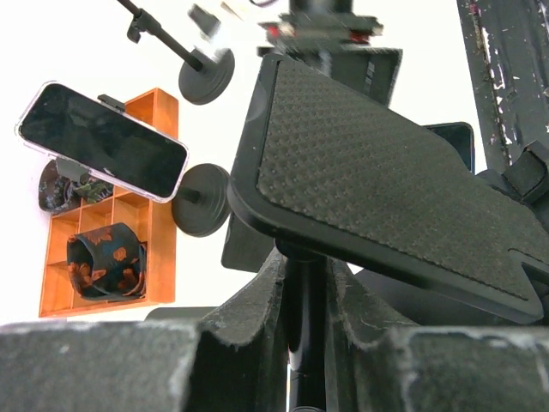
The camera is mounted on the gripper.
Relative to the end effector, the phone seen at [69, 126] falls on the left.
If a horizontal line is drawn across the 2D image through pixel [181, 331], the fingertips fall above it.
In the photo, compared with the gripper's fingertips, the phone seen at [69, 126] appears higher.
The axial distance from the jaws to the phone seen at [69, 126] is 206 millimeters.
